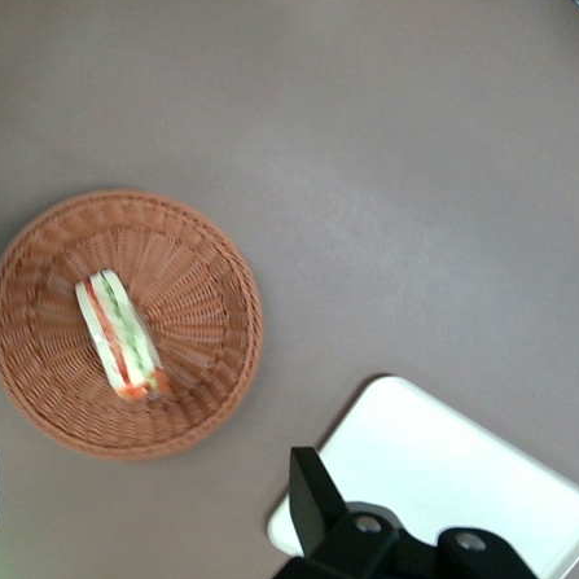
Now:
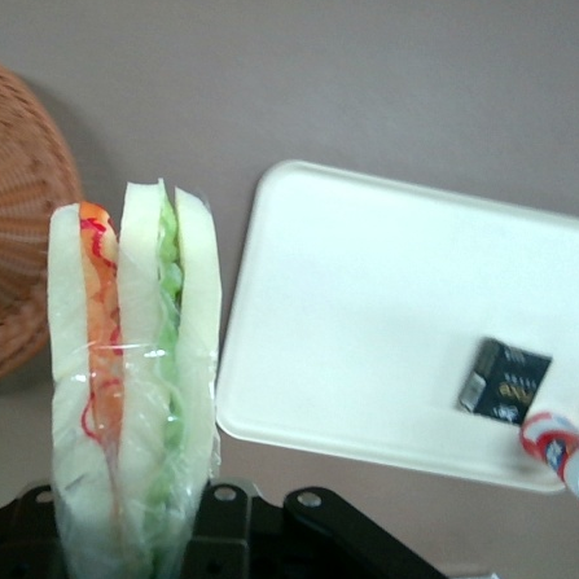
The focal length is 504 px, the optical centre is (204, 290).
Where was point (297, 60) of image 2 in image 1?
[428, 309]
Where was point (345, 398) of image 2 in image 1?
hidden
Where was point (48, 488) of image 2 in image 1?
on the gripper
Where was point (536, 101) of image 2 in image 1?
[570, 393]
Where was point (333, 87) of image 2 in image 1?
[444, 336]
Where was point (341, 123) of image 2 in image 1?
[439, 361]
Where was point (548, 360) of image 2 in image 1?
hidden
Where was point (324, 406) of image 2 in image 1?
hidden
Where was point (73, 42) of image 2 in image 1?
[284, 240]
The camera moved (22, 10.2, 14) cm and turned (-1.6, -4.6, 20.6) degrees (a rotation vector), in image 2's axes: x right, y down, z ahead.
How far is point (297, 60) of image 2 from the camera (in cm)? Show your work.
Match in image 1: (428, 309)
Lens distortion: small
With the camera's turn undone = (428, 309) rotated by (1.6, 4.6, -20.6) degrees = (467, 205)
Parallax in x = 467 − 297 = 170 px
Pixels from centre = 467 − 204 = 263 px
Depth = (focal length × move right − pixels from centre × move ahead) ÷ parallax = (504 × 22 − 263 × 14) ÷ 170 = (11088 − 3682) ÷ 170 = 7406 ÷ 170 = 43.6 cm
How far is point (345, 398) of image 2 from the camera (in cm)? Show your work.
Match in image 1: hidden, so can't triangulate
Depth by eye ≈ 48.9 cm
